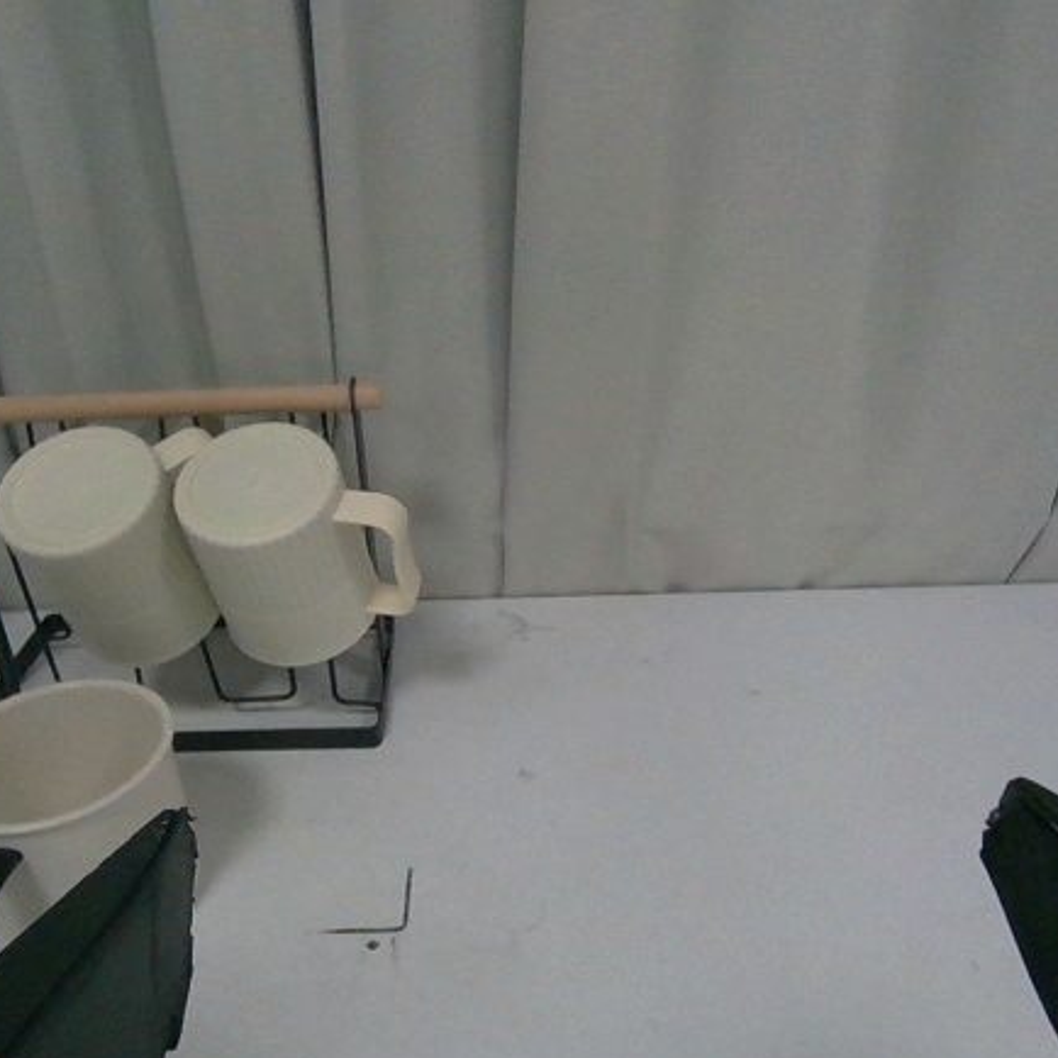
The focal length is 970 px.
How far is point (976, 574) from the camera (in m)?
0.644
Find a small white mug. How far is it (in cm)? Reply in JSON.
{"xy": [59, 769], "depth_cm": 43.9}
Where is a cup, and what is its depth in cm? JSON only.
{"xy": [274, 525], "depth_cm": 42.2}
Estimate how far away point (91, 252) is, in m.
0.499
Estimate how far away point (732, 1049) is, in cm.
36.8
